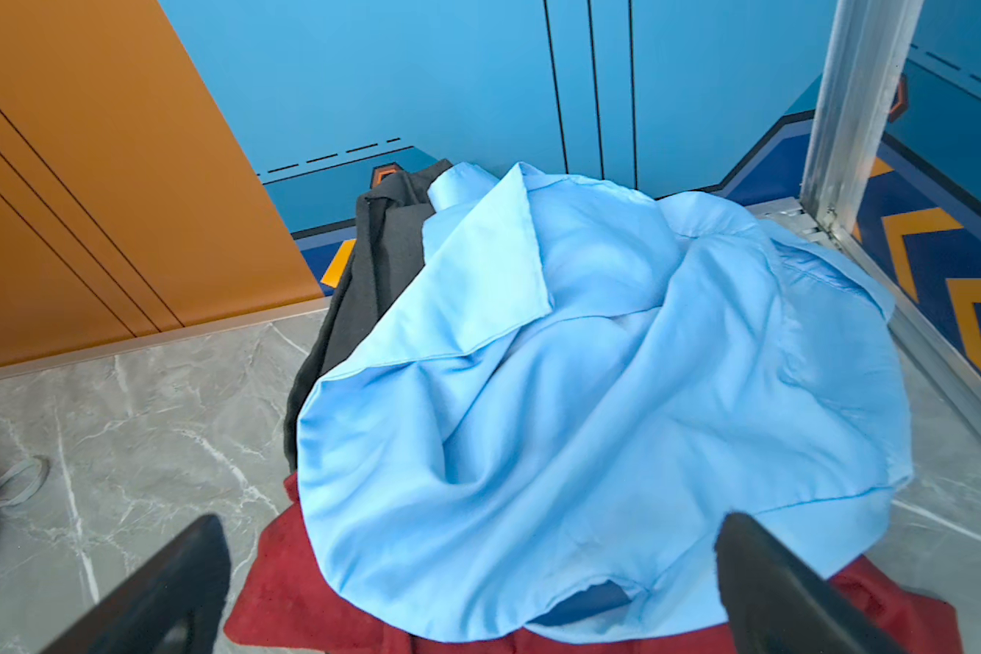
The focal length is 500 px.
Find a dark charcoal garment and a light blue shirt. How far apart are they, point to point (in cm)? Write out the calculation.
Dark charcoal garment: pixel (392, 209), depth: about 43.8 cm
Light blue shirt: pixel (627, 368), depth: about 26.2 cm
Difference across the image: about 17.9 cm
Depth difference = 43.8 - 26.2 = 17.6 cm
Total distance = sqrt(difference across the image^2 + depth difference^2) = sqrt(17.9^2 + 17.6^2) = 25.1 cm
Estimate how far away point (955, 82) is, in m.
0.38
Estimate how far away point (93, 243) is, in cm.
57.5
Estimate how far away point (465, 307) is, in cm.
29.4
